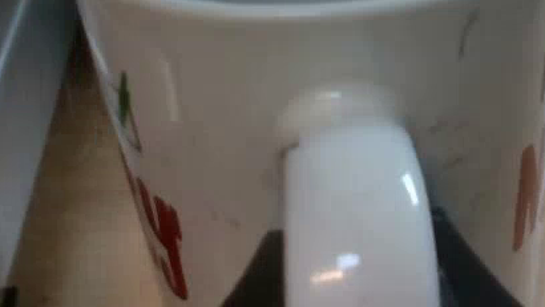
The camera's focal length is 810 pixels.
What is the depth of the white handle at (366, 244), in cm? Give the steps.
Actual size ≈ 1.6 cm
Endpoints: (286, 247), (433, 243)
Size in the image = sqrt((433 - 286)^2 + (247 - 243)^2) = 147 px
Distance from the camera = focal length * actual size / size in the image = 810 * 1.6 / 147 = 8.8 cm
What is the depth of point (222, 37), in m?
0.105
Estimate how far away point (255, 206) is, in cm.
12.0
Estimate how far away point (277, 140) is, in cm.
11.0
